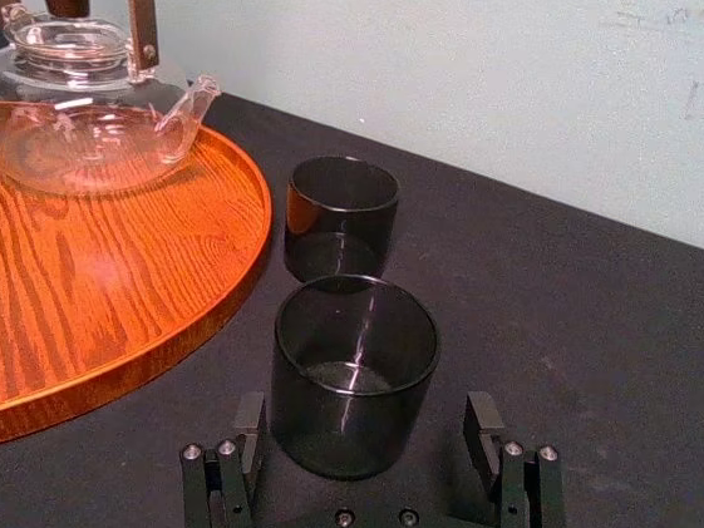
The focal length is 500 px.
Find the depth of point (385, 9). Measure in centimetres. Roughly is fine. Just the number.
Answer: 43
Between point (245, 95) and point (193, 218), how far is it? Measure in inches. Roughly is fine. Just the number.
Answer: 10
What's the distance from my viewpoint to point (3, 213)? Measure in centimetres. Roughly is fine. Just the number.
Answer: 32
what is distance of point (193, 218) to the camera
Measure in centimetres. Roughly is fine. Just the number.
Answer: 34
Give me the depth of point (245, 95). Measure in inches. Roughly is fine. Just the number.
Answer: 22
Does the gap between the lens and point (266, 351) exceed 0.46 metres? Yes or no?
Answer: No.
